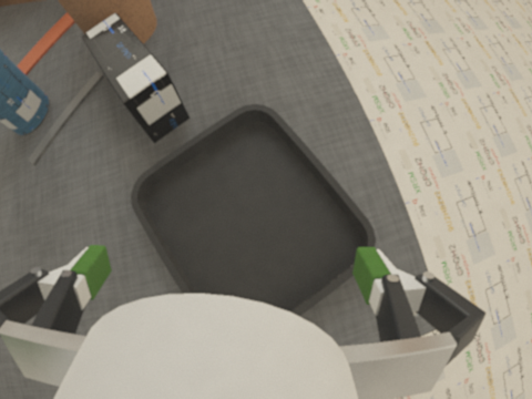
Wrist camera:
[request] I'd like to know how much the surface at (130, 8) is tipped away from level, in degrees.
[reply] Around 87°.
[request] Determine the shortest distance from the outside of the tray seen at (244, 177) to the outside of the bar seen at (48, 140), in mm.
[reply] Around 125 millimetres.
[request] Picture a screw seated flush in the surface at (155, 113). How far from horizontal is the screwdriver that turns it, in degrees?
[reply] Around 0°.
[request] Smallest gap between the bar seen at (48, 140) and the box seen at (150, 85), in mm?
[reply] Around 9 millimetres.
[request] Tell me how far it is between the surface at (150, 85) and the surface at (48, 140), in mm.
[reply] Around 147 millimetres.
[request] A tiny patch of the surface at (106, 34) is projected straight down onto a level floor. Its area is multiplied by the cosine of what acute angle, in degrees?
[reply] Around 0°.
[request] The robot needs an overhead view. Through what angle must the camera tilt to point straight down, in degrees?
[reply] Around 17°.
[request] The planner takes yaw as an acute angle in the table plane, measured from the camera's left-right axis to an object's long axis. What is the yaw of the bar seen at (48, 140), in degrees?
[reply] Around 57°.
